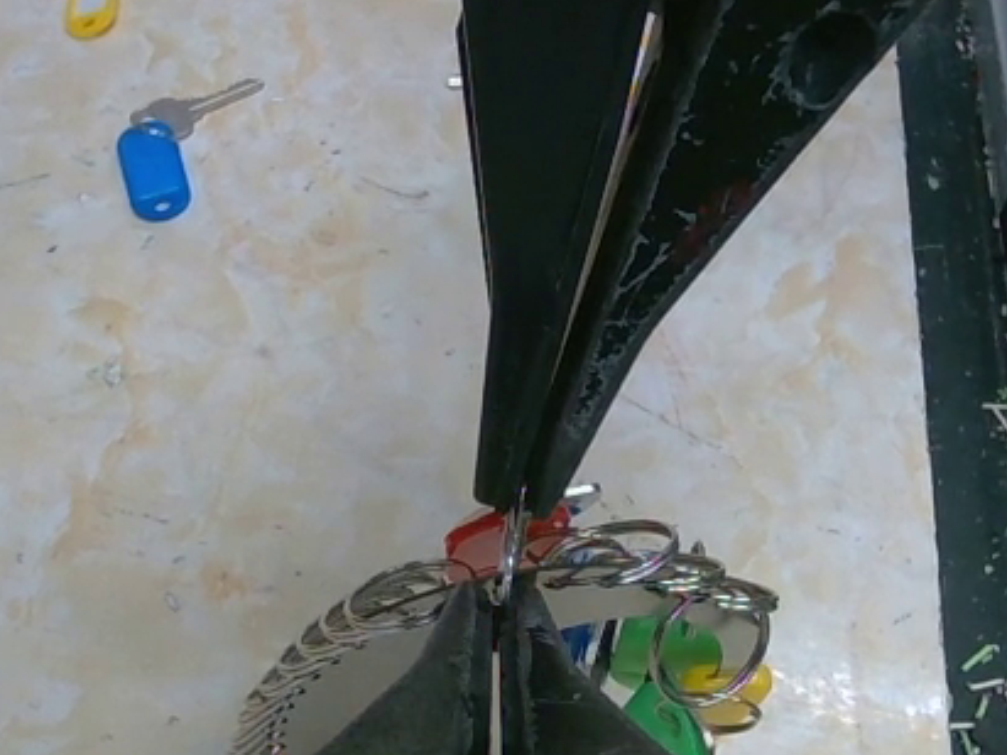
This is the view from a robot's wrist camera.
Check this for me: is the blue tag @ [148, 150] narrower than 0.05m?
Yes.

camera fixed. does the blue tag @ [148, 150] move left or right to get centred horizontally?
Right.

